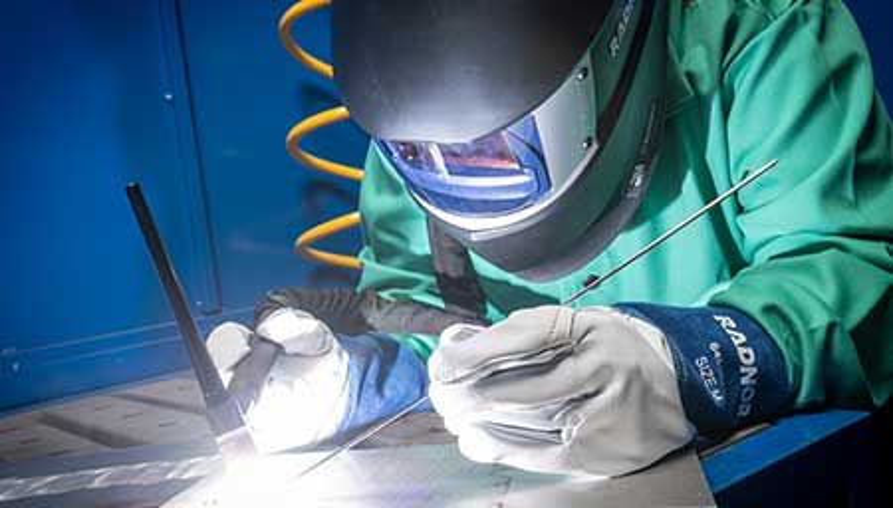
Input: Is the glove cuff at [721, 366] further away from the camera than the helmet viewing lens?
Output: no
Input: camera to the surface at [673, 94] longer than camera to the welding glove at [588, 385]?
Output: yes
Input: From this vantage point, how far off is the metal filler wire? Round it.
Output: 94 cm
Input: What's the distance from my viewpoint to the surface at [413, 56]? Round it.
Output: 99 cm
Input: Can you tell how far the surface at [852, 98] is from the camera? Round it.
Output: 101 cm
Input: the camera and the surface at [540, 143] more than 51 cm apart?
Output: yes
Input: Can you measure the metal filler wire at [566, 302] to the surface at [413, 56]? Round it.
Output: 22 cm
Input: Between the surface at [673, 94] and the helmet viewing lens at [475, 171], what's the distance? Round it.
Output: 18 cm
